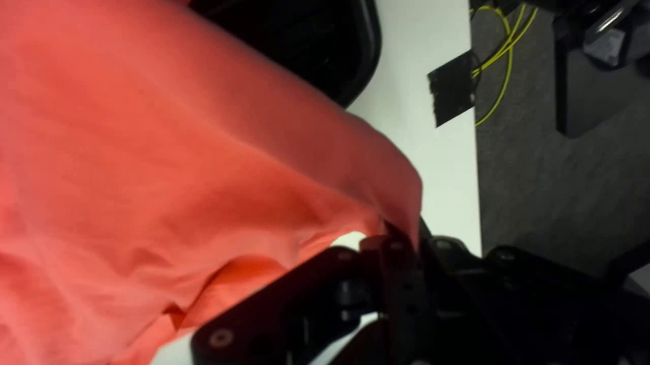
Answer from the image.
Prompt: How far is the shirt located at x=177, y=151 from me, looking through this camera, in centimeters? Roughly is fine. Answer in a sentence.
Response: The shirt located at x=177, y=151 appears at a camera distance of 18 cm.

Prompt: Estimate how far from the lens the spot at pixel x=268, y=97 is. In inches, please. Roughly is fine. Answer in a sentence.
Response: Seen from the camera, the spot at pixel x=268, y=97 lies at a depth of 6 in.

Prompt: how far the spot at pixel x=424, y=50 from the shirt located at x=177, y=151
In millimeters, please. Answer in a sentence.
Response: The actual distance between the spot at pixel x=424, y=50 and the shirt located at x=177, y=151 is close to 160 mm.

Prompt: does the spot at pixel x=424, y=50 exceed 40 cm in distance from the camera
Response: No.

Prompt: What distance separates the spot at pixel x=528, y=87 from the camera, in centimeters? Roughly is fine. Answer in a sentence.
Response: The distance from the camera to the spot at pixel x=528, y=87 is 130 cm.

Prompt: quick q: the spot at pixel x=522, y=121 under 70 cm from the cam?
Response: No.

